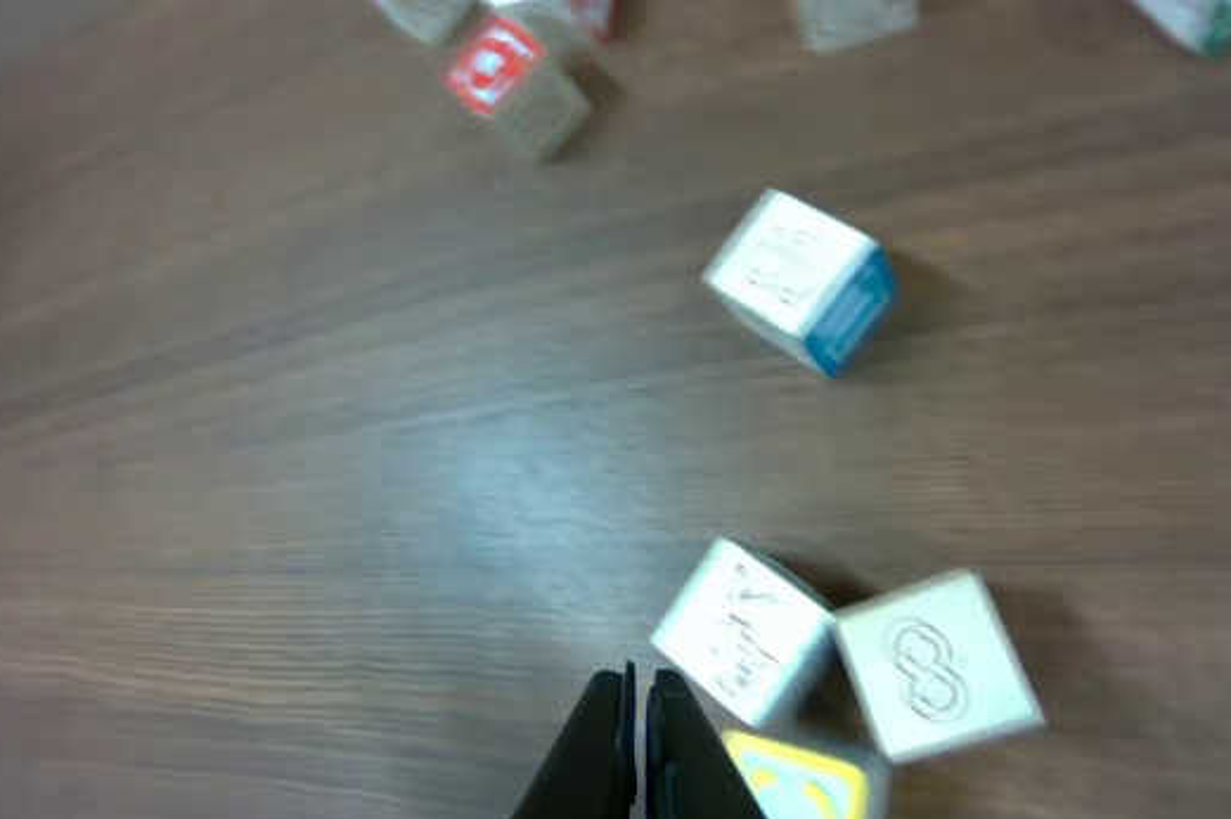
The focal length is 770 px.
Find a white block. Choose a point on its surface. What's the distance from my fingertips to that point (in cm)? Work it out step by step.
Where the fingertips would meet: pixel (637, 706), depth ≈ 9.5 cm
White block: pixel (926, 652), depth ≈ 15.1 cm
Ahead = object depth - fingertip depth = 15.1 - 9.5 = 5.6 cm
Right of the fingertips ≈ 5.7 cm
Down from the fingertips ≈ 1.0 cm
Distance = sqrt(ahead^2 + right^2 + down^2) = sqrt(5.6^2 + 5.7^2 + 1.0^2) = 8.1 cm
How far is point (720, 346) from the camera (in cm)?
22.2
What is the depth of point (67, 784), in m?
0.30
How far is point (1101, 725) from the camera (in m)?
0.16
